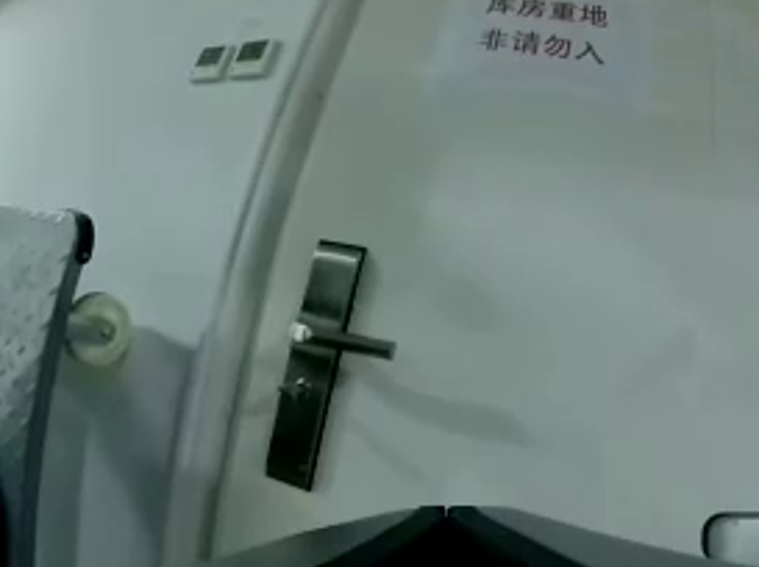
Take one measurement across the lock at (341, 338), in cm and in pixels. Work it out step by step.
Physical span ≈ 31.8 cm
Edge pixels: (296, 489), (366, 257)
Span in the image = sqrt((366 - 296)^2 + (489 - 257)^2) = 242 px
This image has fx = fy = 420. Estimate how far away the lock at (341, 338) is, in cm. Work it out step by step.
Depth = focal length * physical span / span in the image = 420 * 31.8 / 242 = 55.2 cm
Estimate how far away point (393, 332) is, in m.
0.521
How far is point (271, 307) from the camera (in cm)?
55.8
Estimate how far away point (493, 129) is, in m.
0.537
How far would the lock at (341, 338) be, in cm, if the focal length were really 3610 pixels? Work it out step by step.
Depth = focal length * physical span / span in the image = 3610 * 31.8 / 242 = 474.4 cm
